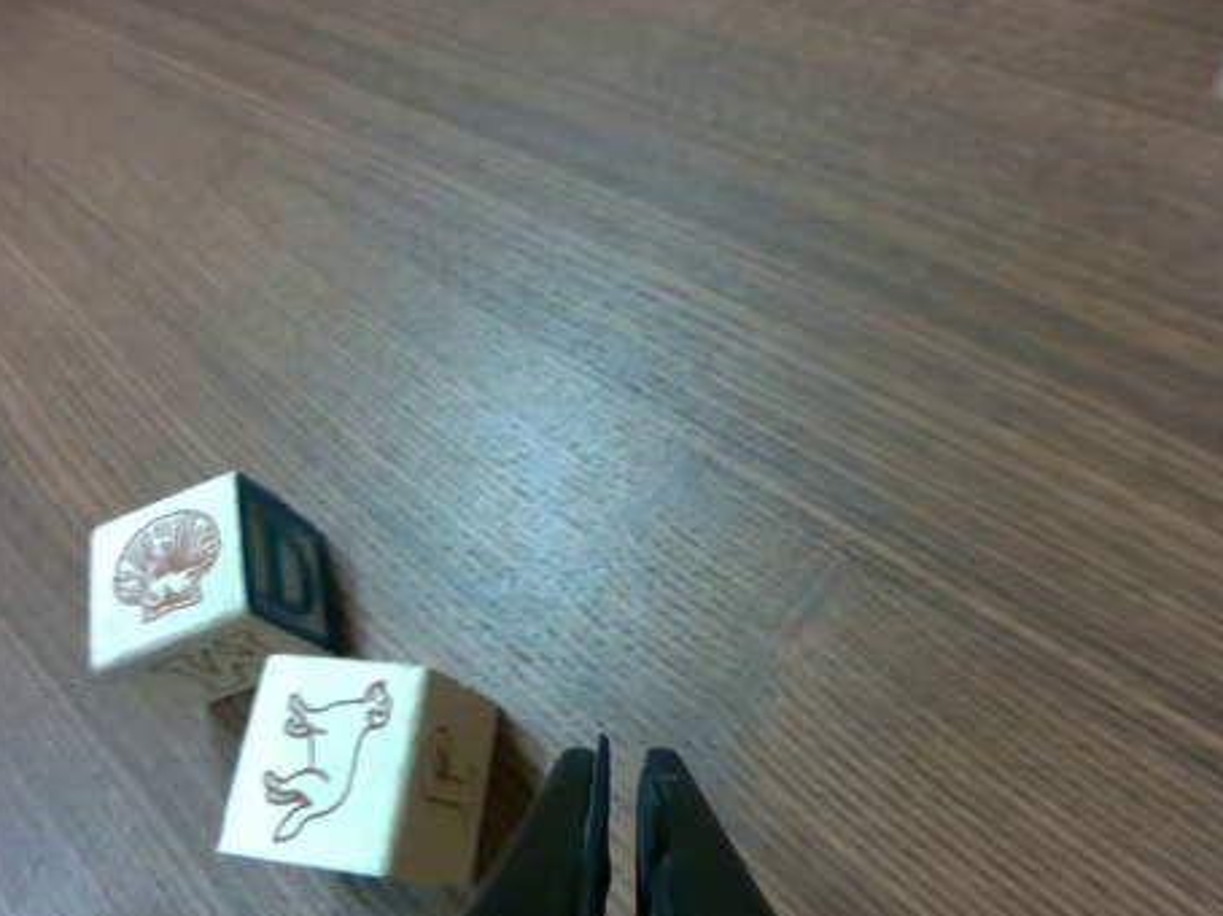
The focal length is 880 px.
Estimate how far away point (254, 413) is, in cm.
20.4
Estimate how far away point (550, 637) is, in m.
0.163
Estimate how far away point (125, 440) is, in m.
0.210
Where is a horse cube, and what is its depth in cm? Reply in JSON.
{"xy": [356, 793], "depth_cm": 12.7}
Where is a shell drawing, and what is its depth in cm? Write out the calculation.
Position in the image: (173, 550)
Edges: (129, 605), (213, 521)
Size in the image = sqrt((213 - 129)^2 + (605 - 521)^2) = 119 px
True size ≈ 2.0 cm
Depth = focal length * true size / size in the image = 880 * 2.0 / 119 = 14.8 cm
